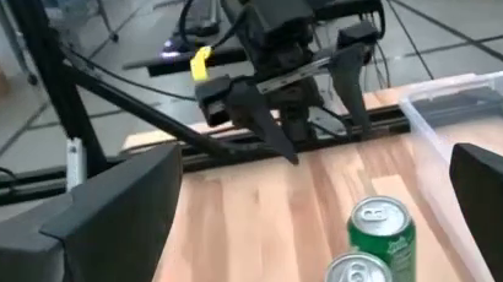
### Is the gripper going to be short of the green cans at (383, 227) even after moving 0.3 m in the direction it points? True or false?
False

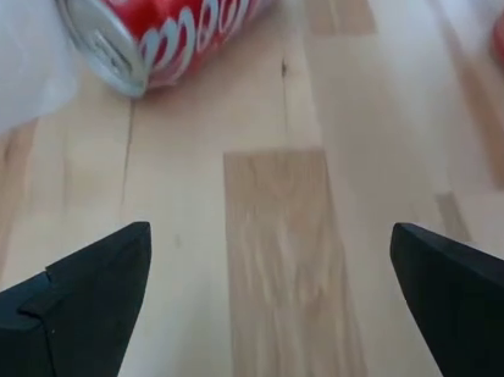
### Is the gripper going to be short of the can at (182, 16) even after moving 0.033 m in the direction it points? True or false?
True

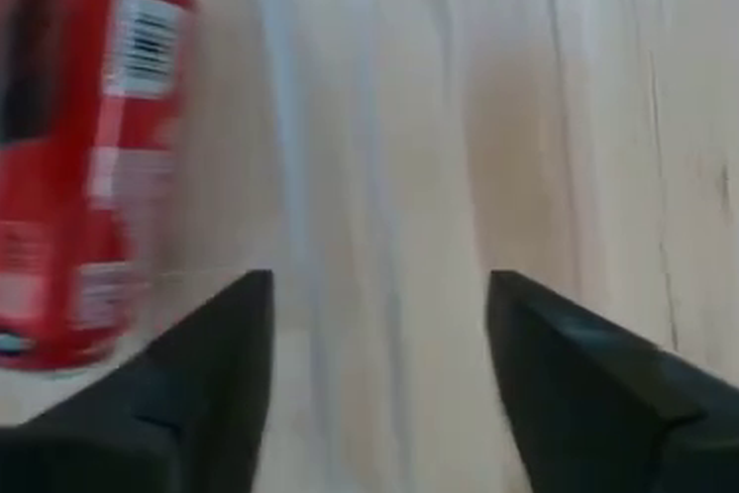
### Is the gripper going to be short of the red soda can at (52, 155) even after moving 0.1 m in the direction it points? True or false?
False

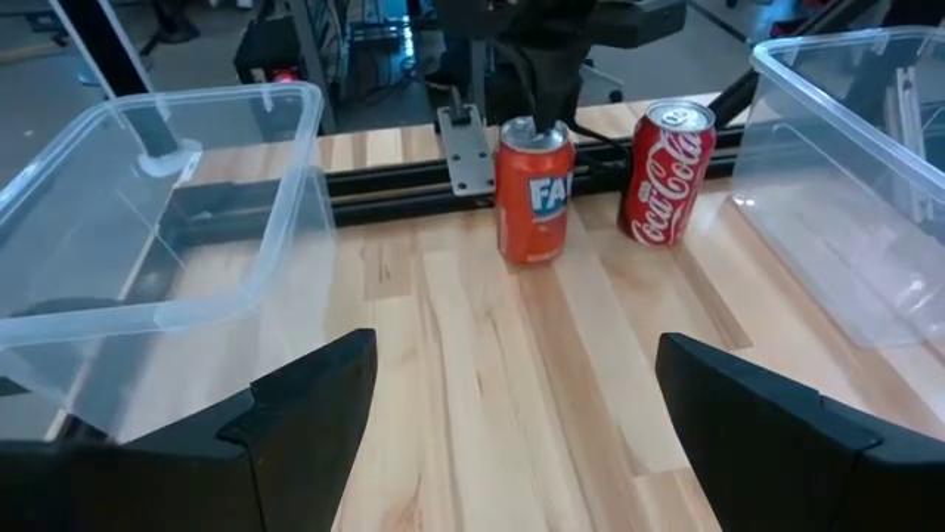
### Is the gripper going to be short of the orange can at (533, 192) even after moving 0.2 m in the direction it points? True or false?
True

